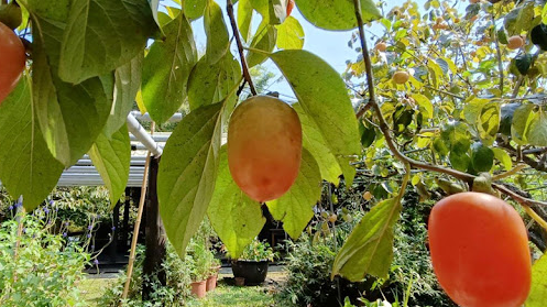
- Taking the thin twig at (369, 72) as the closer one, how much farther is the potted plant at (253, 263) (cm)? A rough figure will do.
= 392
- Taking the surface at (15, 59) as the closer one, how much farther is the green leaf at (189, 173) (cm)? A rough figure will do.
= 6
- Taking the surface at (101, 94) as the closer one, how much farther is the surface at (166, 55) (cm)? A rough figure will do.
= 13
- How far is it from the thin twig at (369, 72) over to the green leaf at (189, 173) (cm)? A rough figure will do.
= 12
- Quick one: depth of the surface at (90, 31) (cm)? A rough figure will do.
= 23
